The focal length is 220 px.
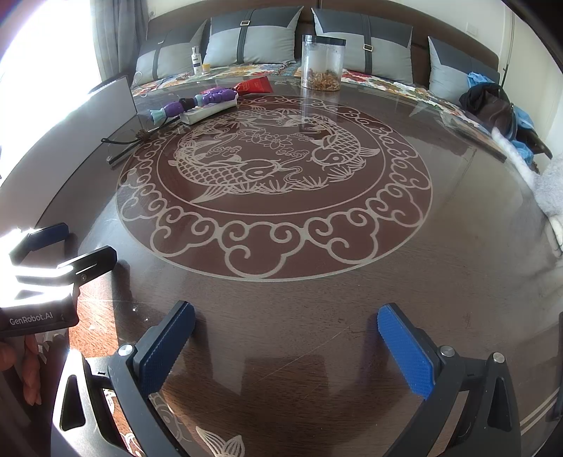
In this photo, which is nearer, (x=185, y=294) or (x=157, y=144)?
(x=185, y=294)

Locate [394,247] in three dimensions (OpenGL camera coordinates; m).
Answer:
(0.077, -0.004, -0.139)

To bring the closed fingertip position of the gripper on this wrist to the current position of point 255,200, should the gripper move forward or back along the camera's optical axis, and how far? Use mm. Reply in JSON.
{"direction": "forward", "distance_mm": 34}

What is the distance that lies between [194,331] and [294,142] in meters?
0.197

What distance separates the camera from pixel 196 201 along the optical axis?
0.535ft

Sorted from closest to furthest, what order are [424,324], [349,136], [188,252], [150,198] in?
[424,324], [188,252], [150,198], [349,136]

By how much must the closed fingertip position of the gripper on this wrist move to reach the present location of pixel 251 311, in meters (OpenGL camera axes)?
(-0.020, -0.002, 0.015)

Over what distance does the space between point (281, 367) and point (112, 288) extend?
12.8 centimetres

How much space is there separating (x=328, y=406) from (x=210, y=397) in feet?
0.199

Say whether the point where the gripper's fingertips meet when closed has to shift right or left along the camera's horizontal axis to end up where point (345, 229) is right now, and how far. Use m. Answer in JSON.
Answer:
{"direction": "right", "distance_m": 0.040}

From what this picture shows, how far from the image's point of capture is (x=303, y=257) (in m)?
0.134

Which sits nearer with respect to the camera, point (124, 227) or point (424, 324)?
point (424, 324)

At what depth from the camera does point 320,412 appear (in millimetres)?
82

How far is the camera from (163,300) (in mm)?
115

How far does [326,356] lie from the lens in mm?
100

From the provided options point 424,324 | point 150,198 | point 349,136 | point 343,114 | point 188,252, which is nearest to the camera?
point 424,324

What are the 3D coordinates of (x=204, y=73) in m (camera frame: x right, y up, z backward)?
(-0.410, 0.851, -0.801)

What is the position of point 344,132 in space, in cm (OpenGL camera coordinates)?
(7.1, 13.3, -23.3)

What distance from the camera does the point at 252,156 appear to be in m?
0.197

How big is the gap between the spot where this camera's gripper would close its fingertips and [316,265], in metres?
0.028

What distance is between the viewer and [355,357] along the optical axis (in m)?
0.099

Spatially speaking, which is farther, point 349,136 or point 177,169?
point 349,136

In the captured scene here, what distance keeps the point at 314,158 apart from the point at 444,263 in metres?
0.149

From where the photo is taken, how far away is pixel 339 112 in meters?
0.272

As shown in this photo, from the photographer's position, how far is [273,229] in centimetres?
14.7
